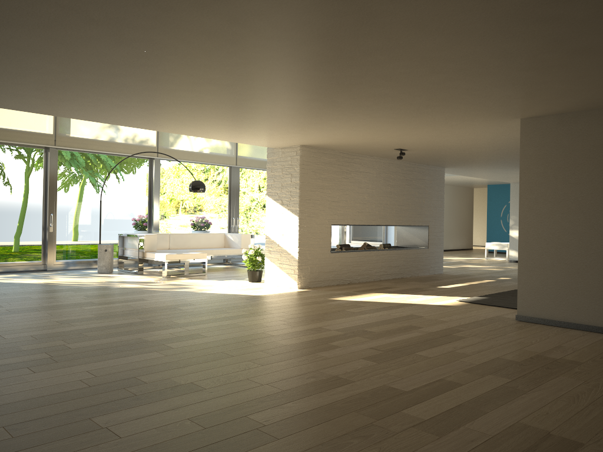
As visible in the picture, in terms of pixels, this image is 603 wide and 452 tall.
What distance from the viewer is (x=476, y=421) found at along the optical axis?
2.45 metres

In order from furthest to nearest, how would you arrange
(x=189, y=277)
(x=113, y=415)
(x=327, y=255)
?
(x=189, y=277) → (x=327, y=255) → (x=113, y=415)

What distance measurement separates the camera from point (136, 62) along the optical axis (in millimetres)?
3441

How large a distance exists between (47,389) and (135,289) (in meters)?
4.00

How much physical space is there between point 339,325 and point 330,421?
223 centimetres

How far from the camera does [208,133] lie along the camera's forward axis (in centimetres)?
629

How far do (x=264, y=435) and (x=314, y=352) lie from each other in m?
1.46

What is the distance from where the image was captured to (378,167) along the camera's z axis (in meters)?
8.27

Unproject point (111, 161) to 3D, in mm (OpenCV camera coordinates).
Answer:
(-3473, -1053, 9520)

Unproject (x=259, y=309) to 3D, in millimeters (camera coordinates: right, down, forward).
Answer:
(-434, 934, 5382)

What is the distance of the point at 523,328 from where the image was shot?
15.3 ft

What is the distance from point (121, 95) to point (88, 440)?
3020 millimetres

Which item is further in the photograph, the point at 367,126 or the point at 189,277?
the point at 189,277

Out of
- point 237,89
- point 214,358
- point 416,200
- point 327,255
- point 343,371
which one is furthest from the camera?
point 416,200

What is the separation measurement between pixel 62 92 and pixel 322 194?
386 cm

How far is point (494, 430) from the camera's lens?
2.34 meters

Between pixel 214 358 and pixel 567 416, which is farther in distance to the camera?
pixel 214 358

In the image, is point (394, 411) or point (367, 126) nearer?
point (394, 411)

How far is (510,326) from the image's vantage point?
475cm

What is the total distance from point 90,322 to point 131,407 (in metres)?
2.29

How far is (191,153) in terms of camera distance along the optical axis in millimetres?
10515

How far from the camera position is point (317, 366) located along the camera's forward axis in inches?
130

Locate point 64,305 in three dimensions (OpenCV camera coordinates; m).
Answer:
(-2.46, 0.90, 5.42)
